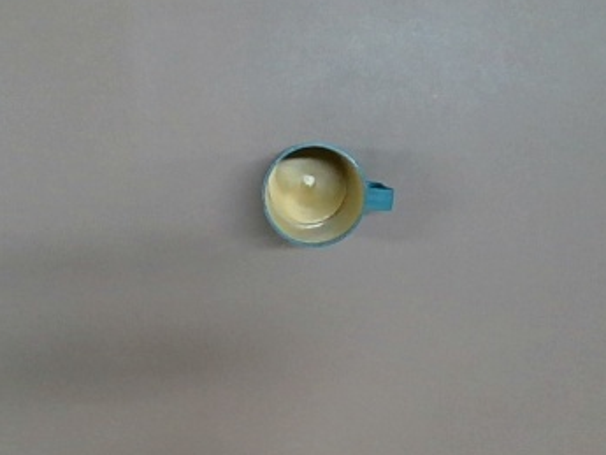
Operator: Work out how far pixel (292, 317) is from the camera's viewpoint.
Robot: Around 64.6 cm.
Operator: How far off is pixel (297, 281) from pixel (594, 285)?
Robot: I'd say 27.8 cm.
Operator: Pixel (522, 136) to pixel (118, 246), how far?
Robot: approx 38.3 cm
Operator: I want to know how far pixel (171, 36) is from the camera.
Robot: About 60.7 cm from the camera.
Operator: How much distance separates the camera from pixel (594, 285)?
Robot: Depth: 64.7 cm.
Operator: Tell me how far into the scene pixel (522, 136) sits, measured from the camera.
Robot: The camera is 62.6 cm from pixel (522, 136).
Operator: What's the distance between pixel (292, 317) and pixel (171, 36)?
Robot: roughly 27.8 cm
